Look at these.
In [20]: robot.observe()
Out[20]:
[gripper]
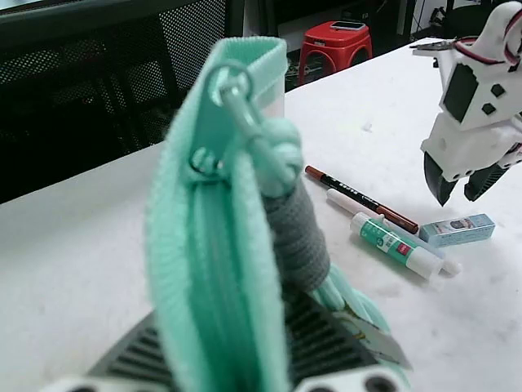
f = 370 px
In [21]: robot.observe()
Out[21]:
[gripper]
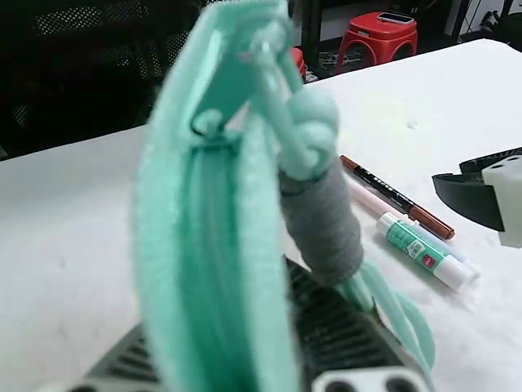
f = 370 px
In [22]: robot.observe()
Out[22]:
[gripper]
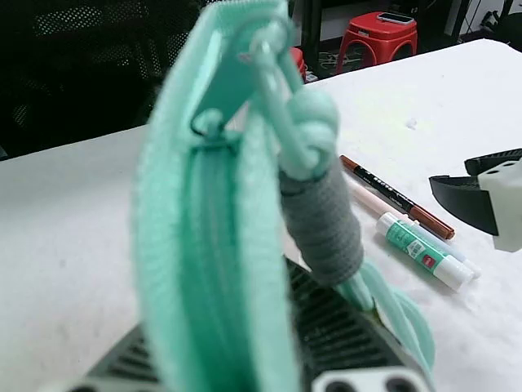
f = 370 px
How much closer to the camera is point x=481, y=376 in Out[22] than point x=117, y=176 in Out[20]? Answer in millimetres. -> 200 mm
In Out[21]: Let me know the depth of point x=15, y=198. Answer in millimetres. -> 407 mm
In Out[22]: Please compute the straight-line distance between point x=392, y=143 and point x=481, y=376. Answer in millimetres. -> 284 mm
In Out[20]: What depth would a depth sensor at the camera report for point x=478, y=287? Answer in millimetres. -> 305 mm
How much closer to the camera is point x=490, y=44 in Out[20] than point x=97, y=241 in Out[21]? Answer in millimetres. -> 122 mm
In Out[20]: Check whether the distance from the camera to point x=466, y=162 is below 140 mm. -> nope
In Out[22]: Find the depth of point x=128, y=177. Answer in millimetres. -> 456 mm
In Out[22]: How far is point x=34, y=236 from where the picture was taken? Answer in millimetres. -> 398 mm
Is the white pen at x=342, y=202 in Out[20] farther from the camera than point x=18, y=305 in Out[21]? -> yep
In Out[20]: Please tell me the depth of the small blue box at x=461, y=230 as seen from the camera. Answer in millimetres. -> 328 mm
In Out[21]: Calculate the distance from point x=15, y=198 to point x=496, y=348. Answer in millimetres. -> 474 mm
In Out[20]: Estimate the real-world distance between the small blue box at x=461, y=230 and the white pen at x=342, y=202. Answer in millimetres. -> 114 mm
